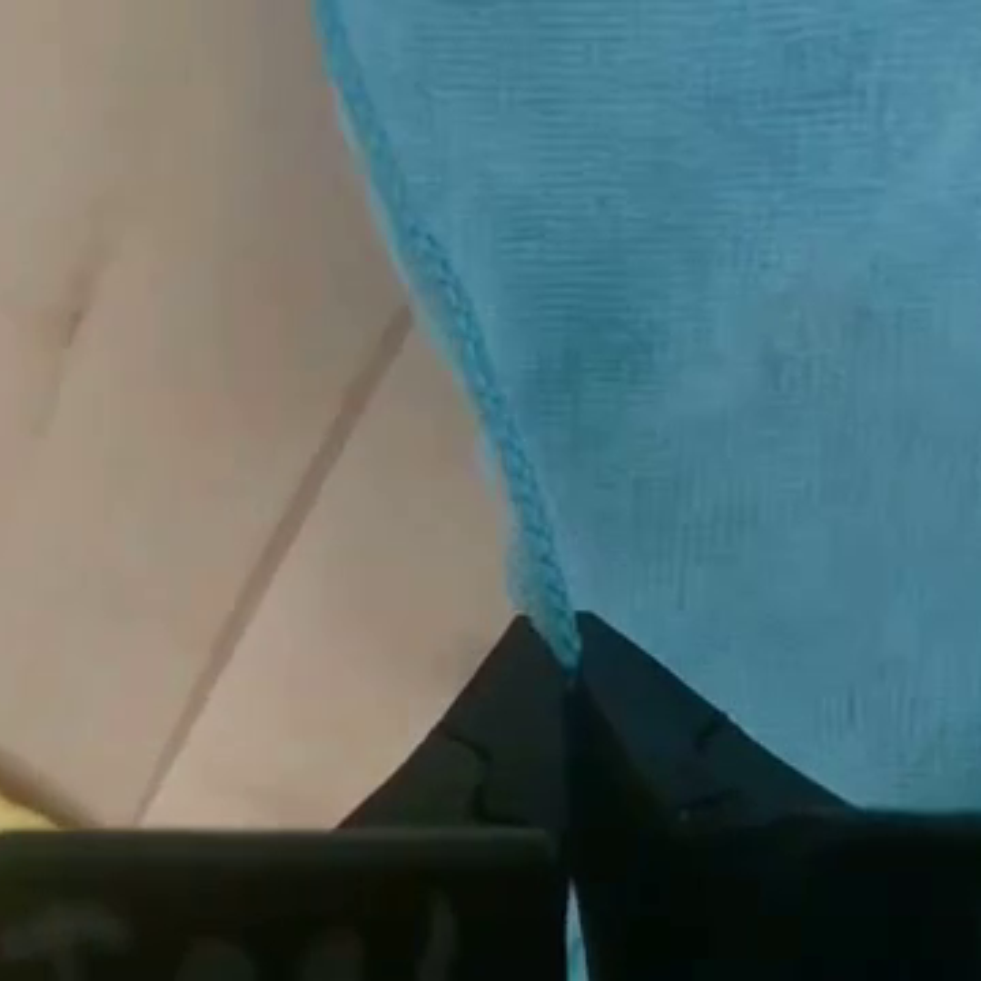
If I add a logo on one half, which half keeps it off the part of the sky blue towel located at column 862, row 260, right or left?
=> left
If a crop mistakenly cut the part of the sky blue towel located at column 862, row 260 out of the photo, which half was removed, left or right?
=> right
